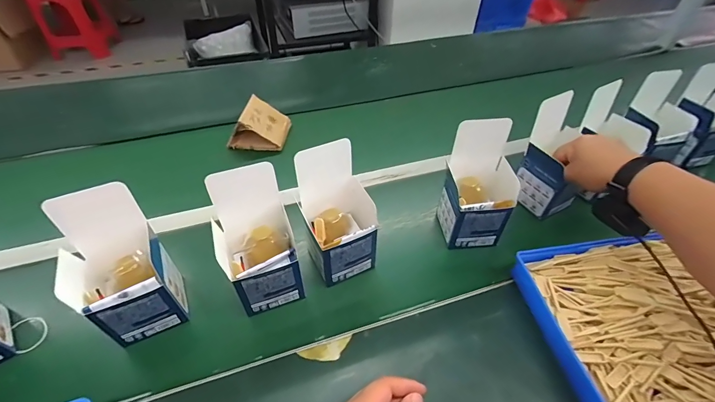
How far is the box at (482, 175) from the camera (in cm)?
51.8
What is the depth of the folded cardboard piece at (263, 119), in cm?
71.7
